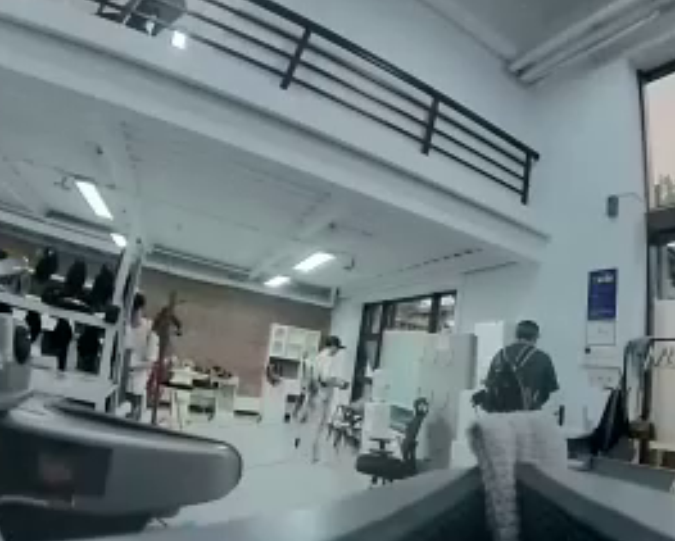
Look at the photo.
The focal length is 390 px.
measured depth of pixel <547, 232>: 3.48 m.
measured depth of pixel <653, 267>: 2.59 m.
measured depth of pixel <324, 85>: 3.25 m.
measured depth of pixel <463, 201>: 3.26 m.
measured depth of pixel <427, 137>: 3.47 m.
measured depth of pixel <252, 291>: 7.61 m.
